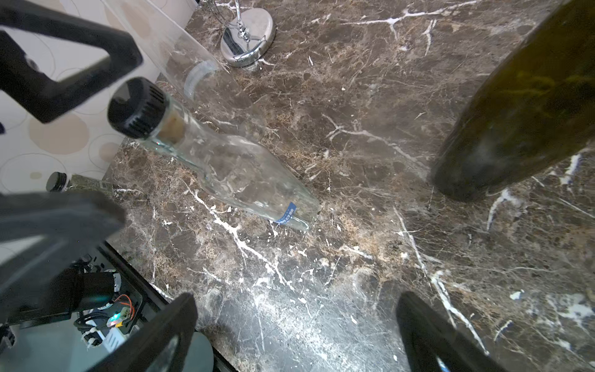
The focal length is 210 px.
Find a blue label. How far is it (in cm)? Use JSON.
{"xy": [292, 207], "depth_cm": 24.4}
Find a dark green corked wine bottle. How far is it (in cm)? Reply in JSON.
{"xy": [525, 123], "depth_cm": 13.3}
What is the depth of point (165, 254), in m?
0.420
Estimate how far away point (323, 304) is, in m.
0.294
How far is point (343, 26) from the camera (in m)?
0.421
